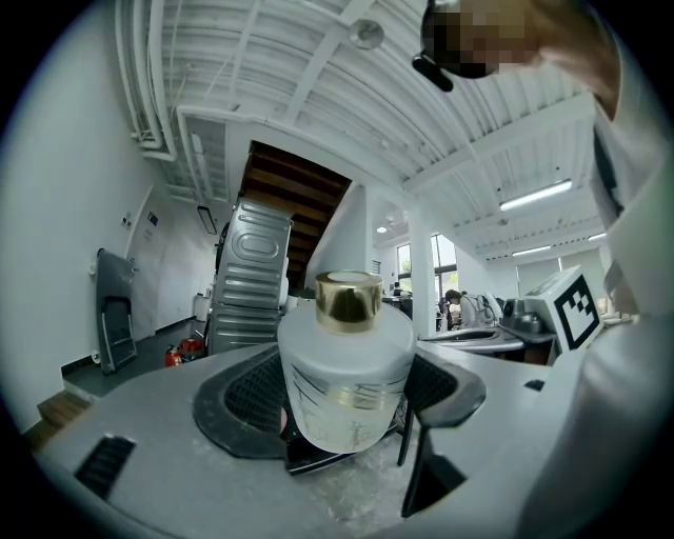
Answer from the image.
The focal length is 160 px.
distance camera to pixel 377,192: 1.885 m
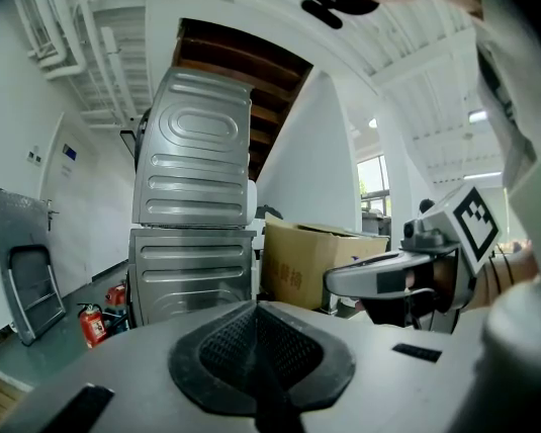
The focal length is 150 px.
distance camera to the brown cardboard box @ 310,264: 0.614 m
